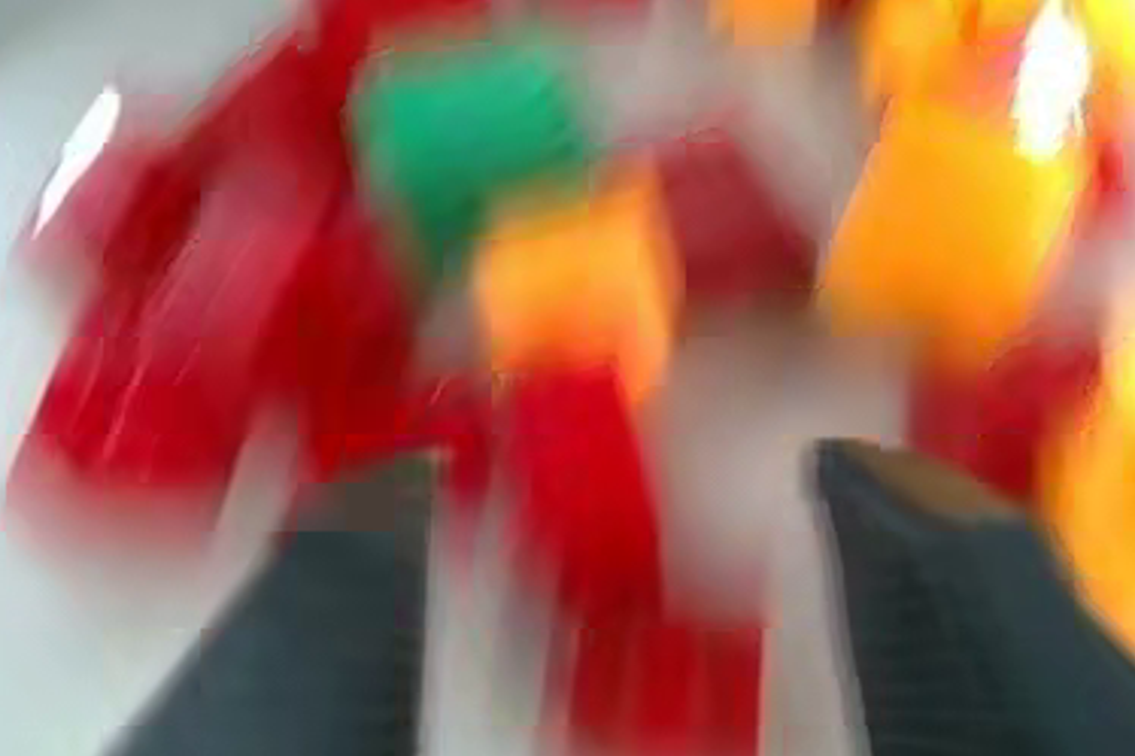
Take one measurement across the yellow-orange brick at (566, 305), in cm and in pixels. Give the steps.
True span ≈ 3.4 cm
Edge pixels: (482, 327), (677, 278)
Span in pixels = √((677 - 482)² + (327 - 278)²) = 201 px
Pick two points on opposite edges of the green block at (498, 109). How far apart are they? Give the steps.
True span ≈ 4.1 cm
Edge pixels: (379, 187), (566, 66)
Span in pixels = √((566 - 379)² + (187 - 66)²) = 223 px
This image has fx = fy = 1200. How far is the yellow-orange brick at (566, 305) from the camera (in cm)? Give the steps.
Depth = focal length · true span / span in pixels = 1200 · 3.4 / 201 = 20.3 cm
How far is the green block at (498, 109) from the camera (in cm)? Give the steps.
Depth = focal length · true span / span in pixels = 1200 · 4.1 / 223 = 22.1 cm
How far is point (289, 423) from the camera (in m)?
0.20
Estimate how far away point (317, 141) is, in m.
0.23
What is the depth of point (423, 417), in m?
0.20
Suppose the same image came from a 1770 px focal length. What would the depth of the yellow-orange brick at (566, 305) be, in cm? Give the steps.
Depth = focal length · true span / span in pixels = 1770 · 3.4 / 201 = 29.9 cm
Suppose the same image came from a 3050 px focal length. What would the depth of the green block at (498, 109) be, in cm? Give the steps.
Depth = focal length · true span / span in pixels = 3050 · 4.1 / 223 = 56.1 cm
